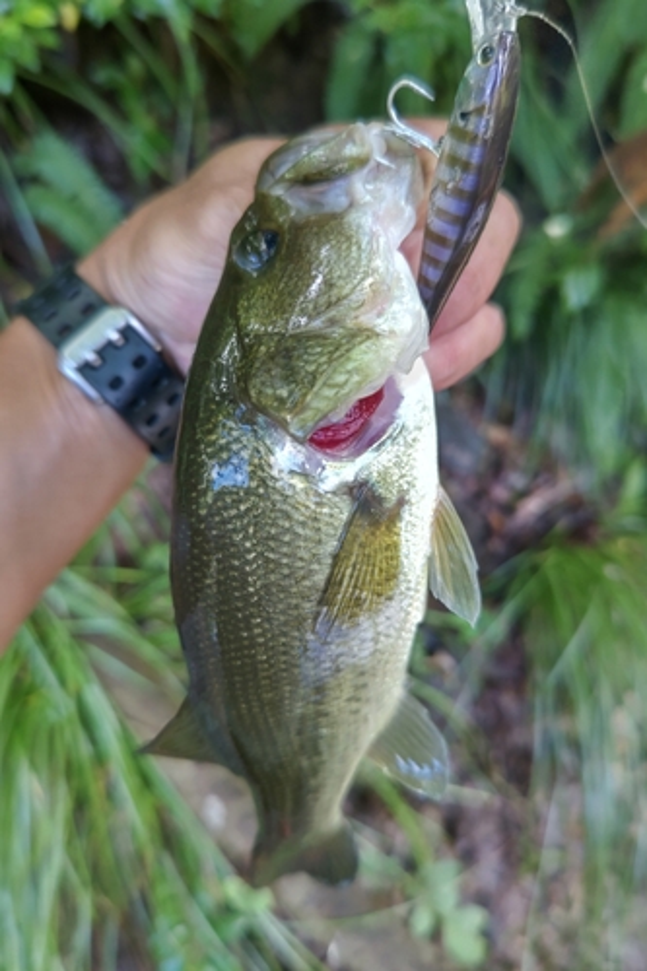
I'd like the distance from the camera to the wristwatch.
311mm
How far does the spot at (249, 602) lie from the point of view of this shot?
230mm
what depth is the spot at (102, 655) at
392mm
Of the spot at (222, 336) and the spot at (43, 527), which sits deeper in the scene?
the spot at (43, 527)
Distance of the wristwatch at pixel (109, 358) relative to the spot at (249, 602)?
117mm
